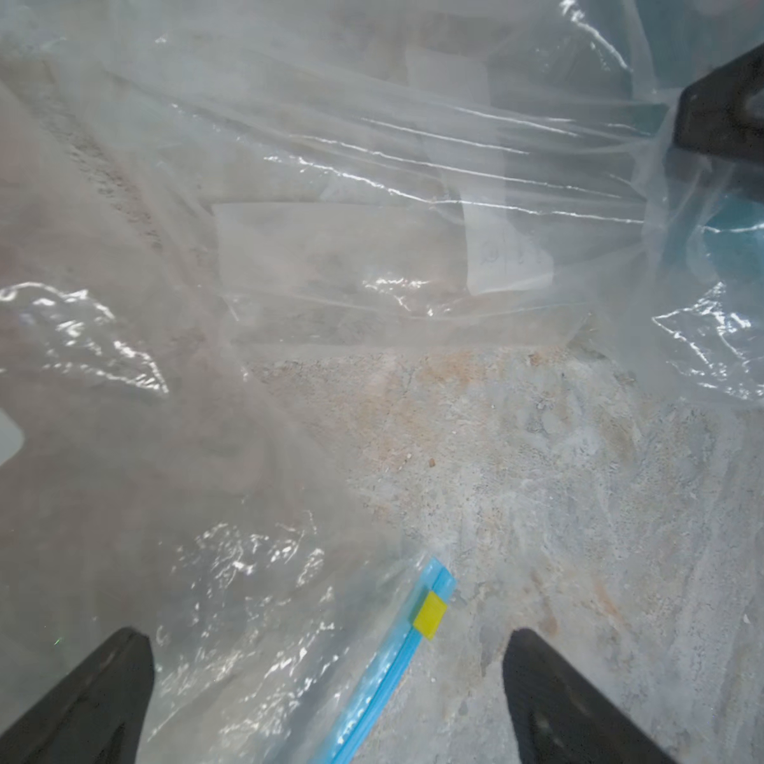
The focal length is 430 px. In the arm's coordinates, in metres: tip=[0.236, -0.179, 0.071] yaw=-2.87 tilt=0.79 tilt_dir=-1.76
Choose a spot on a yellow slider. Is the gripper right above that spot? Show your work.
Yellow slider: pixel (430, 617)
Where the gripper would land: (262, 584)
Error right in the image ≈ 0.066 m
Error up in the image ≈ -0.015 m
Image right, in the arm's axes = (cos(yaw), sin(yaw)) = (cos(-2.87), sin(-2.87)) = (-0.963, -0.268)
Image up, in the arm's axes = (-sin(yaw), cos(yaw)) = (0.268, -0.963)
Move = error right × image right + error up × image up = 0.066 × (-0.963, -0.268) + (-0.015) × (0.268, -0.963) = (-0.068, -0.003) m
Target = tip + move = (0.236, -0.179) + (-0.068, -0.003) = (0.168, -0.182) m
Distance to move = √((-0.068)² + (-0.003)²) = 0.068 m
Lined up (within 0.02 m)? 0.068 ≥ 0.02, so no
